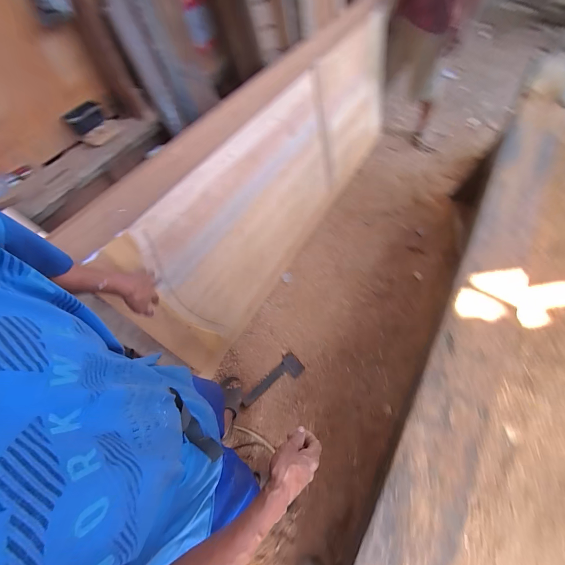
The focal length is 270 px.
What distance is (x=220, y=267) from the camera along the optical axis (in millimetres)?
1154

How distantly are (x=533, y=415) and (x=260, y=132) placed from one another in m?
1.27

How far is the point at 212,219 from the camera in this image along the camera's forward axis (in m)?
1.06

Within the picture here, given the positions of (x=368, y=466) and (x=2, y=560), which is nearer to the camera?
(x=2, y=560)

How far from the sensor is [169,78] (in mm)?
1150

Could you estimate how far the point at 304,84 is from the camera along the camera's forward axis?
1.17 metres

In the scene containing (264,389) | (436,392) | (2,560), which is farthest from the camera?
(264,389)

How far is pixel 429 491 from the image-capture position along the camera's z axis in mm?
616

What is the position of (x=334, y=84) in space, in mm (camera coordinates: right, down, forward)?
(262, -995, 1360)

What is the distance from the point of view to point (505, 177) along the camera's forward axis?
3.538 ft

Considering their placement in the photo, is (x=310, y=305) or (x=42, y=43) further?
(x=310, y=305)

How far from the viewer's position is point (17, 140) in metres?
0.91

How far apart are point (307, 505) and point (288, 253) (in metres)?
1.16

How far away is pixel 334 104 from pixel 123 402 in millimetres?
1576

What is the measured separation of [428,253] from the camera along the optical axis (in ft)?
5.02

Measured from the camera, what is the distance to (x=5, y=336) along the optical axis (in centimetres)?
19.7

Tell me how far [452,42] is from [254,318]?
6.072 ft

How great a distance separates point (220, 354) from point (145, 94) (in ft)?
3.87

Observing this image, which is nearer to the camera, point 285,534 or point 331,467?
point 285,534

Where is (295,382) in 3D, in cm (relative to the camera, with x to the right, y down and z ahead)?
(6.2, 49.2, 133.4)

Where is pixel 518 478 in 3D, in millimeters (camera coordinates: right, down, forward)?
(630, 524, 725)

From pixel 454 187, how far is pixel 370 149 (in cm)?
68.2

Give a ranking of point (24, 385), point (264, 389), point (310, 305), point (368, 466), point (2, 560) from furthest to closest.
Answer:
point (310, 305), point (264, 389), point (368, 466), point (24, 385), point (2, 560)
